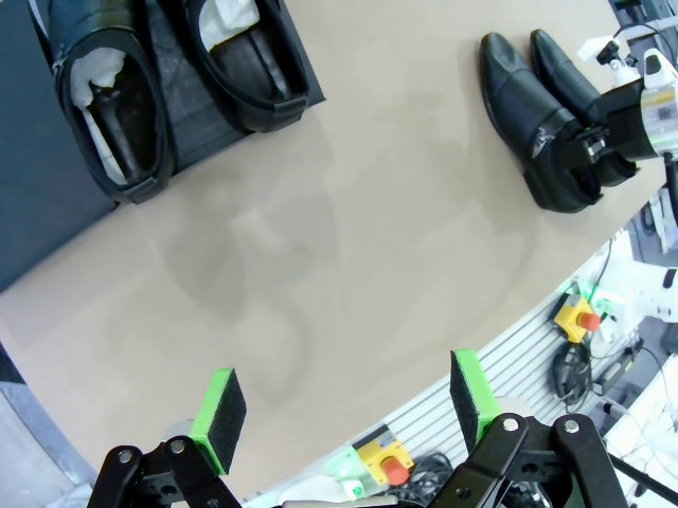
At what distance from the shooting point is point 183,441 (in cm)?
9.1

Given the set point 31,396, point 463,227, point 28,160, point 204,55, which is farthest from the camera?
point 31,396

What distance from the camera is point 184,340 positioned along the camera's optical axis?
40.1 cm

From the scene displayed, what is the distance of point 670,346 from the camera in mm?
2193

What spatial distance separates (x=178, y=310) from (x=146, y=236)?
0.088 meters

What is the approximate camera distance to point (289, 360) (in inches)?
17.32

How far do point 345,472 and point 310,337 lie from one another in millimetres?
349

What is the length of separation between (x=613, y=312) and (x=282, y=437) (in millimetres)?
759

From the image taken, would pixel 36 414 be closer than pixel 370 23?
No

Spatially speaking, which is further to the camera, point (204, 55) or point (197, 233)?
point (197, 233)

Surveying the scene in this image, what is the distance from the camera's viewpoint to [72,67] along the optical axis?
0.206 m

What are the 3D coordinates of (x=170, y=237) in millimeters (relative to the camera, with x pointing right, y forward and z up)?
(-184, 384, 25)

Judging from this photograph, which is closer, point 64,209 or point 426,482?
point 64,209

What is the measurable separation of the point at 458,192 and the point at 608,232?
35.7cm

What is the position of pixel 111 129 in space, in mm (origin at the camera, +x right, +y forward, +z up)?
(-184, 257, 105)

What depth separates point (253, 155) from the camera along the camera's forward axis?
0.399m

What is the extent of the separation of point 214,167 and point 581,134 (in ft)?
1.396

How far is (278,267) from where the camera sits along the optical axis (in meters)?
0.423

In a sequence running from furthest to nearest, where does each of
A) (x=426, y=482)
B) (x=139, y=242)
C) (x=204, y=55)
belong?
(x=426, y=482) > (x=139, y=242) > (x=204, y=55)

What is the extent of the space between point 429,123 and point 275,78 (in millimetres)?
232

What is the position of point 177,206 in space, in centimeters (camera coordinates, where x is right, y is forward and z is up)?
(-17.6, 38.2, 5.7)

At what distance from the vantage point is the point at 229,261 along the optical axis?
40.6cm

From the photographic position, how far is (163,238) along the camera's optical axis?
382mm
